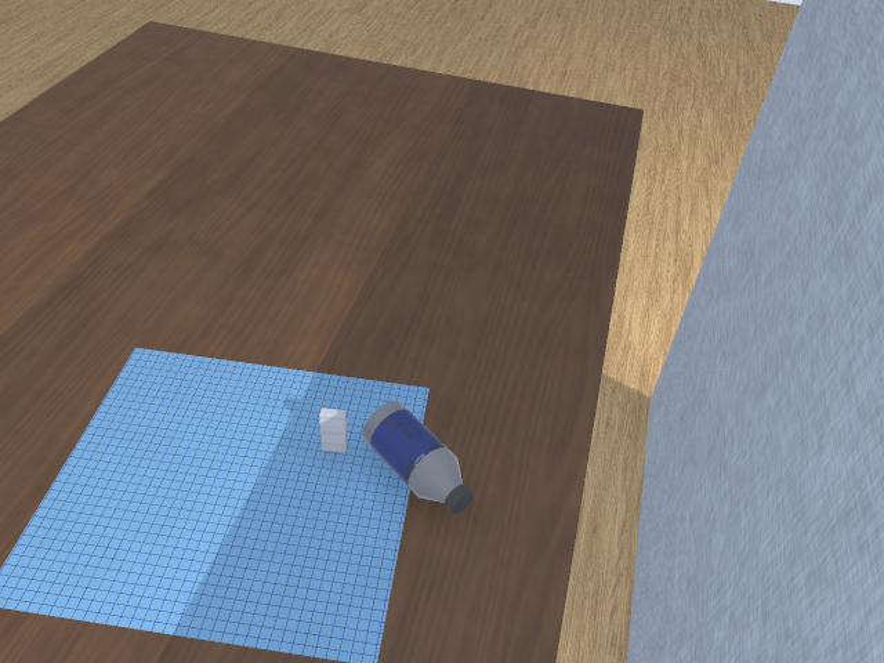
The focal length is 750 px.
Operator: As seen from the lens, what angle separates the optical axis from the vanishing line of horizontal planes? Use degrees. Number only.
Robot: 43
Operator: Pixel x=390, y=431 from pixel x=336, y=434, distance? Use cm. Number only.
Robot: 7
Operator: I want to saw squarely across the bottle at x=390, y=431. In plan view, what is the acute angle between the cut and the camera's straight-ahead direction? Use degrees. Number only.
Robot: 50
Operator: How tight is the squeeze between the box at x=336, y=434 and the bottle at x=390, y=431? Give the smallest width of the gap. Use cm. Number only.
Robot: 2
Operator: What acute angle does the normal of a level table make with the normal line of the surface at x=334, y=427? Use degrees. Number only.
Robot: 90
